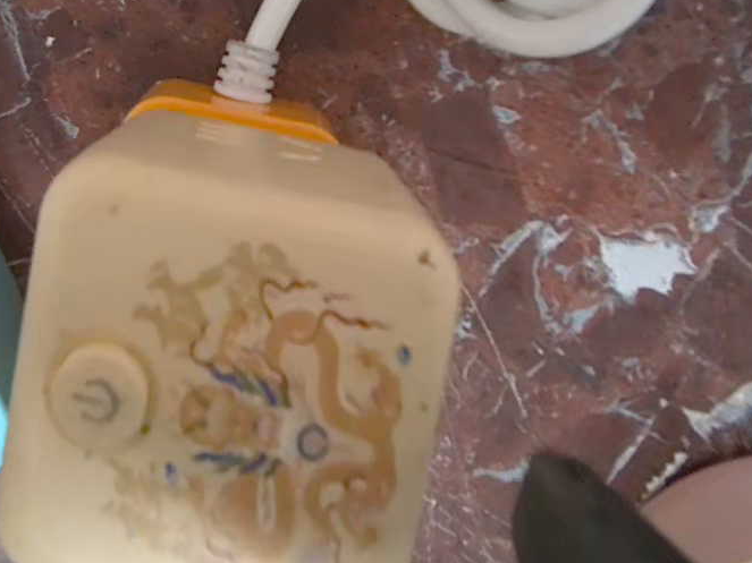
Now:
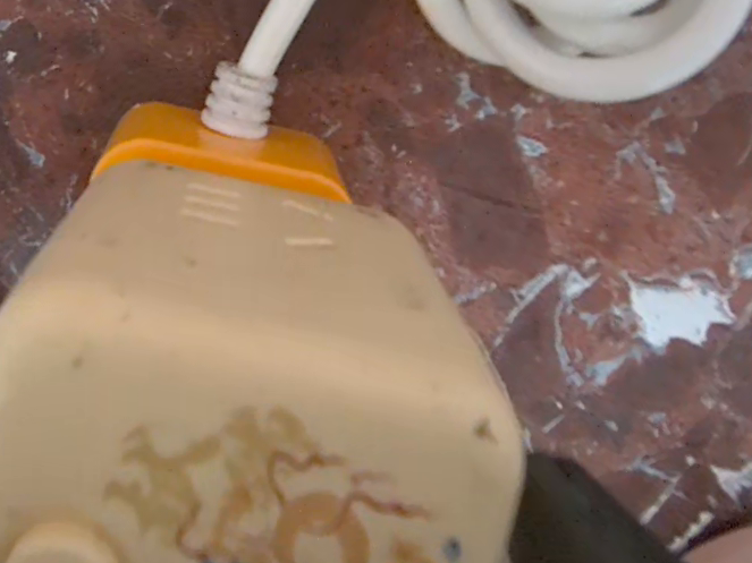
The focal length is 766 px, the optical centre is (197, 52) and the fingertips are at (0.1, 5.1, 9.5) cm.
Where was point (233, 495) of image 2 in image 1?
[232, 314]
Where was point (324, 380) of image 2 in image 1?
[304, 224]
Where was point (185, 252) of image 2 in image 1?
[200, 147]
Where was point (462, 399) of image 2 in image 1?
[409, 235]
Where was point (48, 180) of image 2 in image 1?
[81, 149]
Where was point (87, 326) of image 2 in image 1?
[121, 186]
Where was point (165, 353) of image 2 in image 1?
[185, 201]
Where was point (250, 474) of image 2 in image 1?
[245, 296]
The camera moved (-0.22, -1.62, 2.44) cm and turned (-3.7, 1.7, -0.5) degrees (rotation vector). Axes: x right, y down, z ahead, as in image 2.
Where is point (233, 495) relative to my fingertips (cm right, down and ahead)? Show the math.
Same point in image 1: (232, 314)
Lens distortion: small
Corrected for the turn = (232, 314) rotated by (3.7, -1.7, 0.5) degrees = (207, 260)
Disparity in y = 260 - 495 = -235 px
Pixels from centre = 260 - 52 = 208 px
Depth = (focal length × move down - pixels from centre × move ahead) / disparity = (766 × (-1.62) - 208 × 2.44) / (-235) = (-1240.92 - 507.52) / (-235) = -1748.44 / (-235) = 7.4 cm
Right of the camera ≈ 0.4 cm
Down from the camera ≈ 4.0 cm
From the fingertips = (right, down, depth) - fingertips = (0.4, 4.0, 7.4) - (0.1, 5.1, 9.5) = (0.3, -1.1, -2.1) cm
Is that point where the fingertips would close? no
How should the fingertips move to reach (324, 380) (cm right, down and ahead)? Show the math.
Same point in image 1: (304, 224)
Lens distortion: small
Corrected for the turn = (304, 224) rotated by (3.7, -1.7, 0.5) degrees = (278, 173)
Disparity in y = 173 - 380 = -207 px
Pixels from centre = 173 - 52 = 121 px
Depth = (focal length × move down - pixels from centre × move ahead) / disparity = (766 × (-1.62) - 121 × 2.44) / (-207) = (-1240.92 - 295.24) / (-207) = -1536.16 / (-207) = 7.4 cm
Right of the camera ≈ 1.2 cm
Down from the camera ≈ 3.0 cm
From the fingertips = (right, down, depth) - fingertips = (1.2, 3.0, 7.4) - (0.1, 5.1, 9.5) = (1.1, -2.1, -2.1) cm
Is that point where the fingertips would close? no
